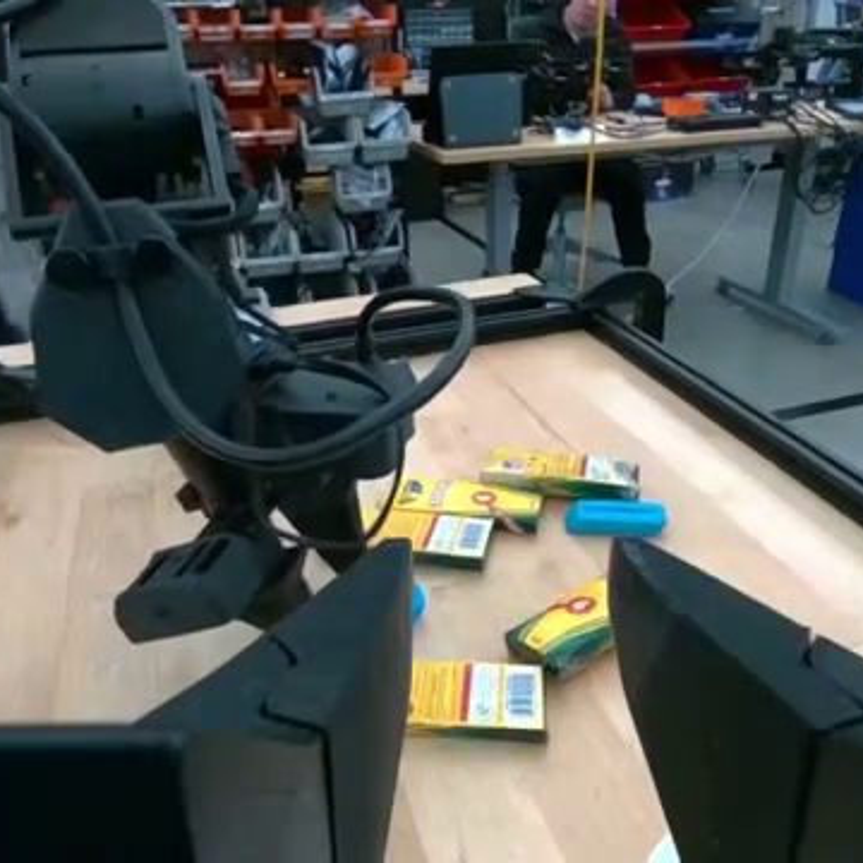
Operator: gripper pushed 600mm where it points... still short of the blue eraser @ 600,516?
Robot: No.
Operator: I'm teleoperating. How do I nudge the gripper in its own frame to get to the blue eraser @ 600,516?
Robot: Right: 85mm, then down: 146mm, then forward: 311mm.
